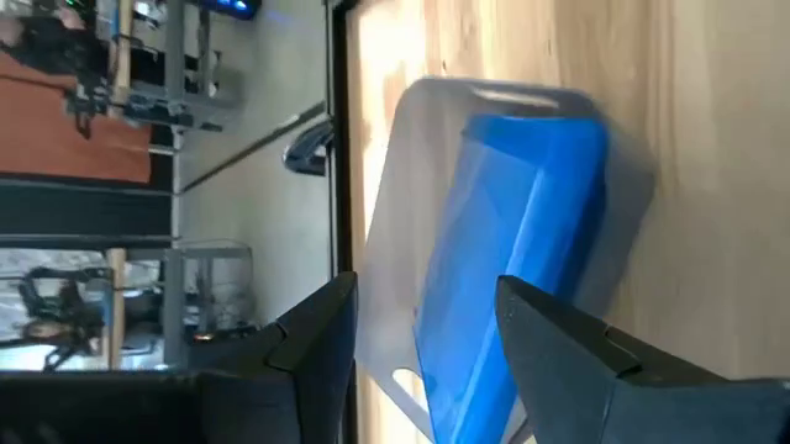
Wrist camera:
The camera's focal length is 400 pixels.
How far is the blue case at pixel <527, 228> from where the fingertips are?
Answer: 7.3 centimetres.
